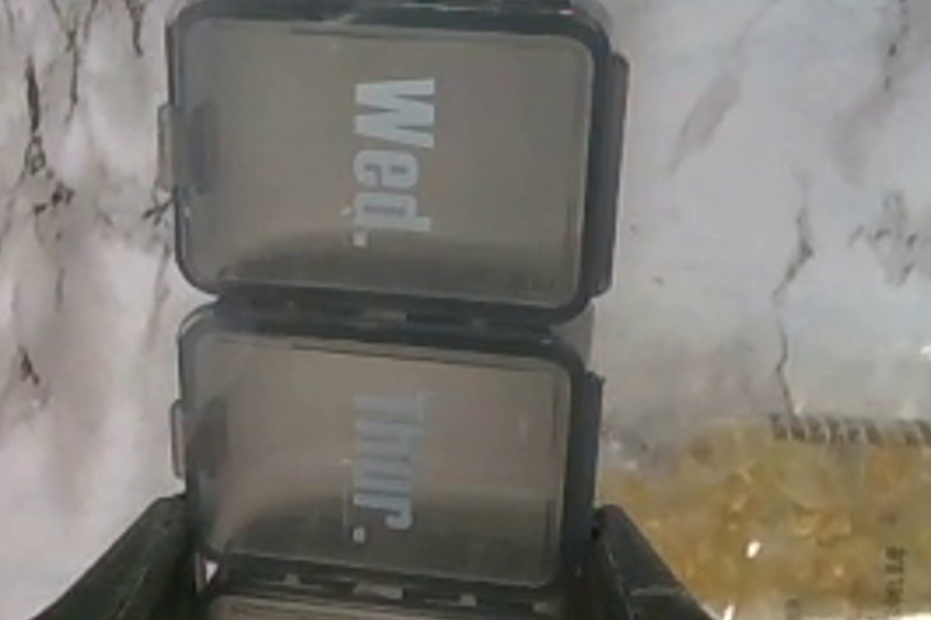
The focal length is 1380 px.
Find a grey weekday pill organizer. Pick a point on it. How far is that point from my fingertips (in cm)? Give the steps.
Where the fingertips would meet: pixel (398, 533), depth ≈ 14.9 cm
Grey weekday pill organizer: pixel (390, 159), depth ≈ 12.2 cm
Ahead = object depth − fingertip depth = 12.2 − 14.9 = -2.7 cm
Right of the fingertips ≈ 0.0 cm
Down from the fingertips ≈ -3.7 cm
Distance = √(ahead² + right² + down²) = √((-2.7)² + 0.0² + (-3.7)²) = 4.6 cm
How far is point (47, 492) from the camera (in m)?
0.275
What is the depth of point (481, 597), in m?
0.134
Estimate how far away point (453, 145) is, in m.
0.121
